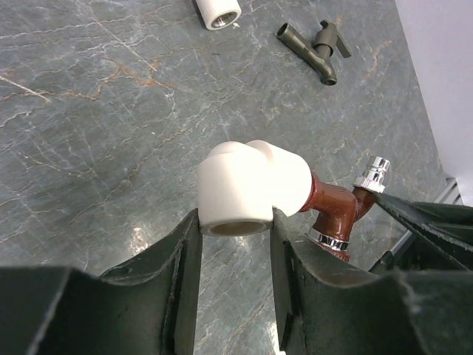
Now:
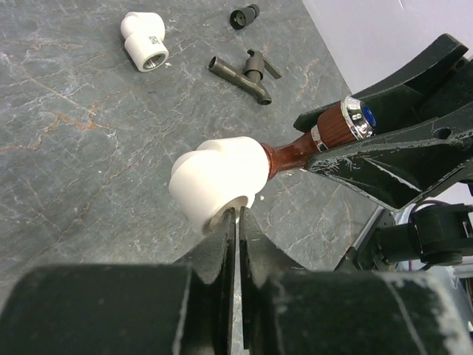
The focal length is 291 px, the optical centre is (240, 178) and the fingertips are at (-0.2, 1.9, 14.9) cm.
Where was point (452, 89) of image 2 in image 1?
out of view
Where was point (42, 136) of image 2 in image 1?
[101, 86]
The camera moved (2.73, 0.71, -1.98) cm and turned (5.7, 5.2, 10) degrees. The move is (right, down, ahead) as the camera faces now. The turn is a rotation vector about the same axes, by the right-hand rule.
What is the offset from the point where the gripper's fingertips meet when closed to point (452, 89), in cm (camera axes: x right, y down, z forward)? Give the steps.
In image 1: out of view, so can't triangulate
Depth ≈ 19.8 cm
Right of the camera ≈ 14.6 cm
Down from the camera ≈ -6.1 cm
From the fingertips = (right, down, depth) - fingertips = (14.6, -6.1, 19.8) - (-0.2, 1.9, 14.9) = (14.8, -8.0, 4.9) cm
Between the fingers? no
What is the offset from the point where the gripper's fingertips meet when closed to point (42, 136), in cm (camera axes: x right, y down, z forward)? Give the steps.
In image 1: (101, 86)
Lens distortion: small, but the parallax is too slight for a reliable depth
Depth ≈ 23.6 cm
Right of the camera ≈ -16.3 cm
Down from the camera ≈ -3.5 cm
From the fingertips = (right, down, depth) - fingertips = (-16.3, -3.5, 23.6) - (-0.2, 1.9, 14.9) = (-16.1, -5.4, 8.7) cm
Between the fingers? no
